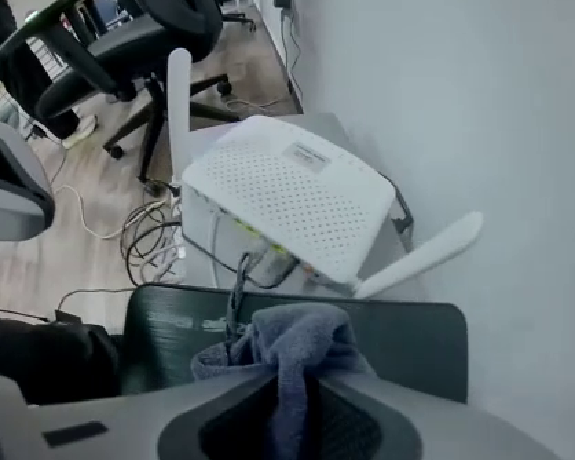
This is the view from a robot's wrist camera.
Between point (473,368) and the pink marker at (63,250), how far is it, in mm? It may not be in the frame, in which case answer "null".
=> null
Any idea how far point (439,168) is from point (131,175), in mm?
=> 1040 millimetres
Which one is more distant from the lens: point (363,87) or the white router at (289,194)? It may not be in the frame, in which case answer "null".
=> point (363,87)
